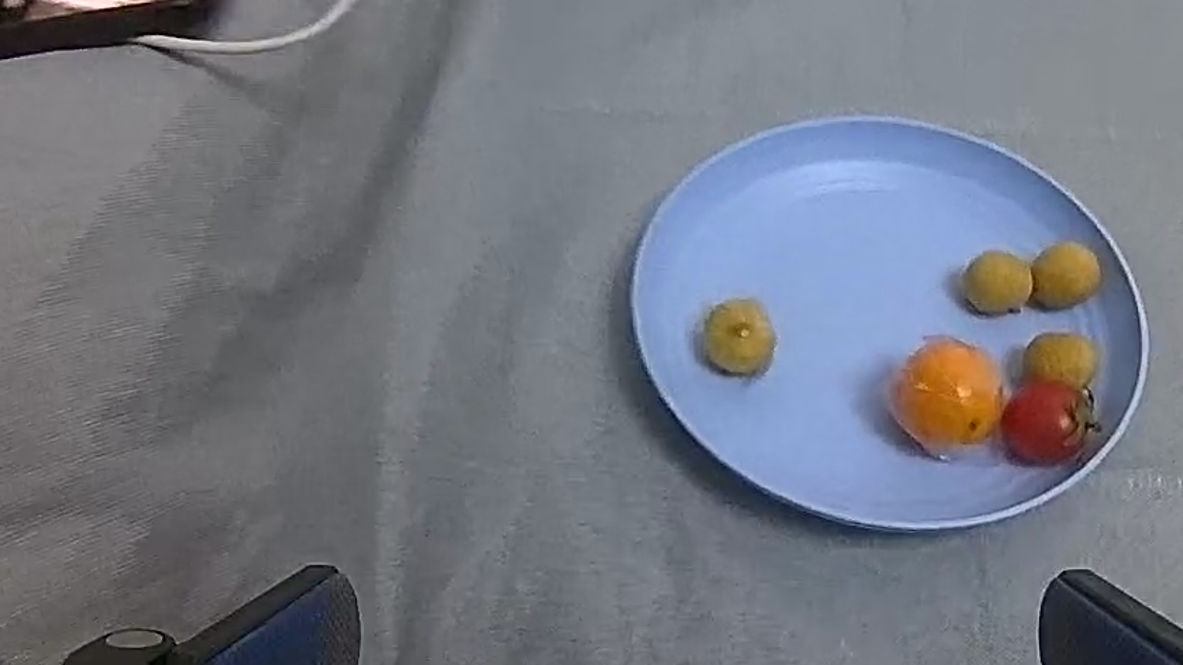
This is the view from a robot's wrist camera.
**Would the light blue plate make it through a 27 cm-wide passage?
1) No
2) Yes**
2

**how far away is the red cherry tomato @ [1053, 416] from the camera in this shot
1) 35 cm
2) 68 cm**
1

